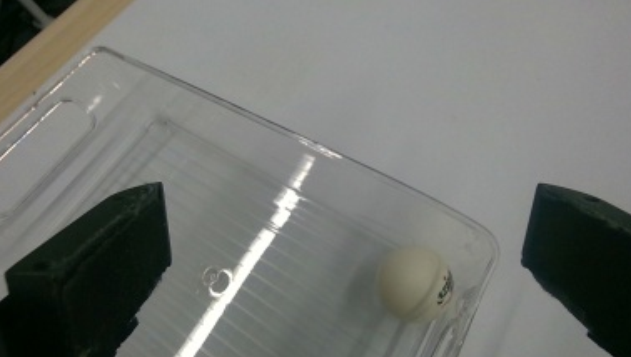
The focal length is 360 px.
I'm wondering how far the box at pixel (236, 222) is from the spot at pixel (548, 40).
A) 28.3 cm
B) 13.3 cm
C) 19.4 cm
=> A)
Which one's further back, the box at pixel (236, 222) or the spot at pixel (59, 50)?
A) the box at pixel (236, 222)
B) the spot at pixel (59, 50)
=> B)
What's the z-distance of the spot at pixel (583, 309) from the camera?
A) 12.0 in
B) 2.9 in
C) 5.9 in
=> B)
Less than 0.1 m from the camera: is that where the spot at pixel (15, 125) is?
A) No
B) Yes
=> A)
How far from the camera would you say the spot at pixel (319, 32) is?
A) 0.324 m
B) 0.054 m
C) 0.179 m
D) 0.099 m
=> A)
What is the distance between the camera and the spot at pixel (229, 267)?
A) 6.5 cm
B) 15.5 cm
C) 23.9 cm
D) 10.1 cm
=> C)
